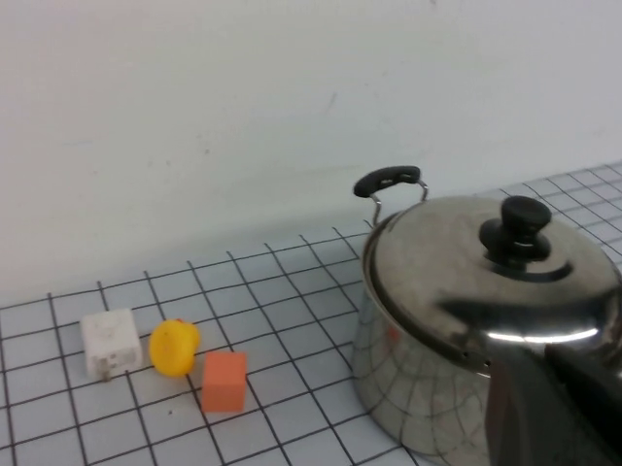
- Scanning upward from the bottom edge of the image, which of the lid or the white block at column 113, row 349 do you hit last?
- the lid
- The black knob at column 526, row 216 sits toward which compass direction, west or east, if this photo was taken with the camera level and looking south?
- west
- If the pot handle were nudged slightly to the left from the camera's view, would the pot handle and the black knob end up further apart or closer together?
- further apart
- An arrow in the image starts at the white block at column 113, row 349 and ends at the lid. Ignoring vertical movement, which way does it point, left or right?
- right
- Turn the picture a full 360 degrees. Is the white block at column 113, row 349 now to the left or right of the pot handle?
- left
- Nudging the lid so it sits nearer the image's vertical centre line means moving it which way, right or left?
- left
